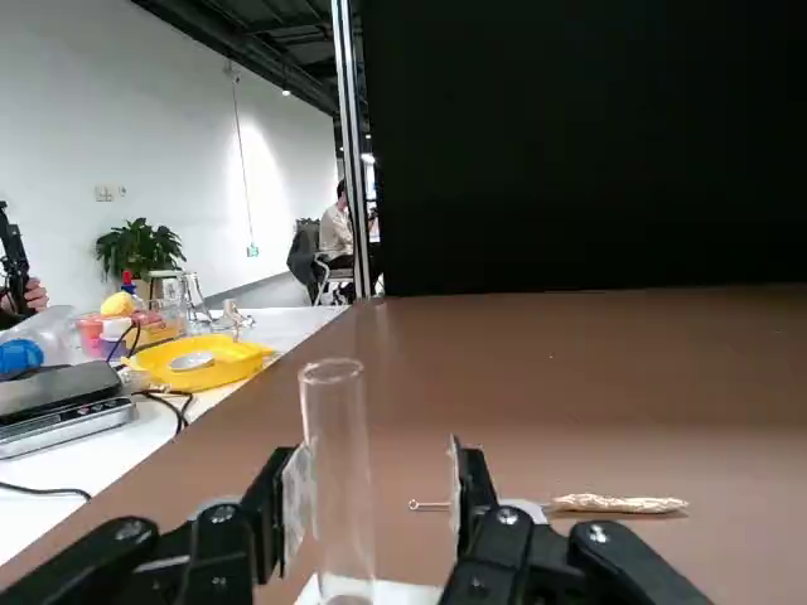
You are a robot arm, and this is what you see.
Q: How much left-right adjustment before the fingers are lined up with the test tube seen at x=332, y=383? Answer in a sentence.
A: It's 1.4 centimetres left.
